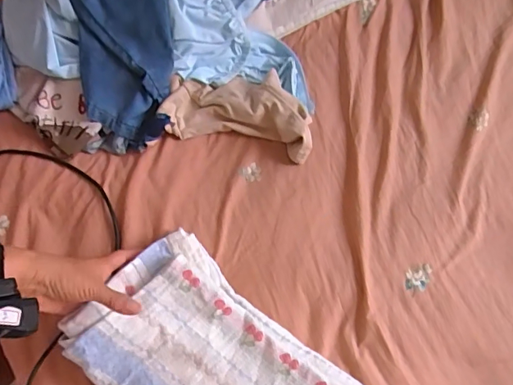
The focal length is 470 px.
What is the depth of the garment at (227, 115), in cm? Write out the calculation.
Edges: (160, 107), (311, 140)
Actual size ≈ 20.1 cm
Apparent size = √((311 - 160)² + (140 - 107)²) = 155 px
Depth = focal length · actual size / apparent size = 470 · 20.1 / 155 = 60.9 cm
